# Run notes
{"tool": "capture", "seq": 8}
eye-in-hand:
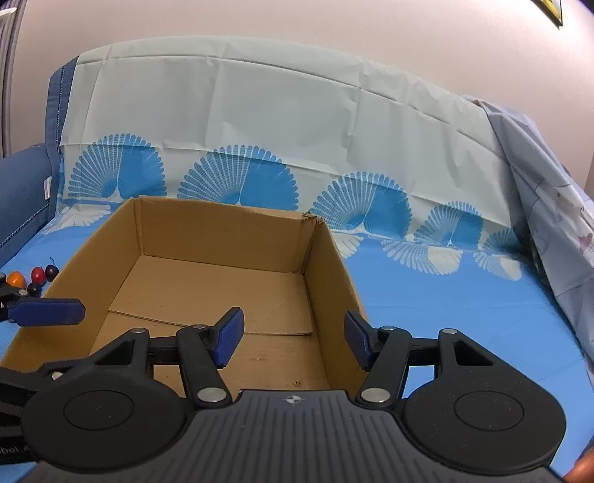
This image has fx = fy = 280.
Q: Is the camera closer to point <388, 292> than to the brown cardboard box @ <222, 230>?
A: No
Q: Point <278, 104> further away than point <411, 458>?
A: Yes
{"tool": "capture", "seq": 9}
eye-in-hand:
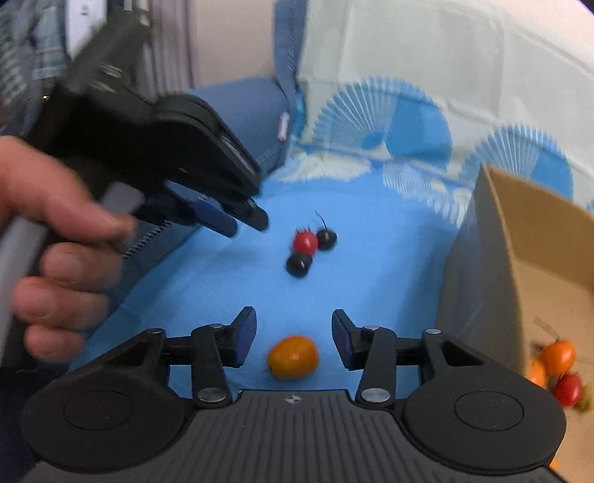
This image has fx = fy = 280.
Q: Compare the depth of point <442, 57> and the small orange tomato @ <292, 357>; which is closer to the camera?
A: small orange tomato @ <292, 357>
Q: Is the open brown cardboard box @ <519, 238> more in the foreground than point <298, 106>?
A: Yes
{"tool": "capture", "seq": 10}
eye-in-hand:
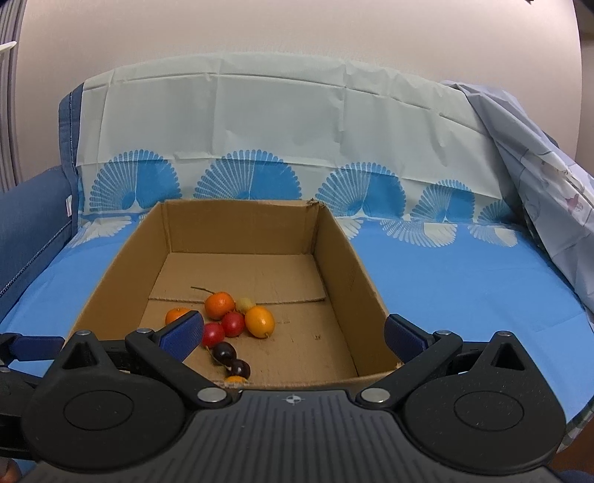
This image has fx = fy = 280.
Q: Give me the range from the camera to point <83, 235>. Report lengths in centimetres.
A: 57.1
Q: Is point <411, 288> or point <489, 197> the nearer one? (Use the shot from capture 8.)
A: point <411, 288>
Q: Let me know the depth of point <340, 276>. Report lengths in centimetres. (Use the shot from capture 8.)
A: 29.1
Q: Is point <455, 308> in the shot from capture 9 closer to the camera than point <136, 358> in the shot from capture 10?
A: No
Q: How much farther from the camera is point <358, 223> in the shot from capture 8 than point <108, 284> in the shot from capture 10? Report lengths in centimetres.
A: 41.1
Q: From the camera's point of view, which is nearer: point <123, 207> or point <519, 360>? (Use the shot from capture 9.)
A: point <519, 360>
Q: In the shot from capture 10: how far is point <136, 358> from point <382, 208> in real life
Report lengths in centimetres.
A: 74.2
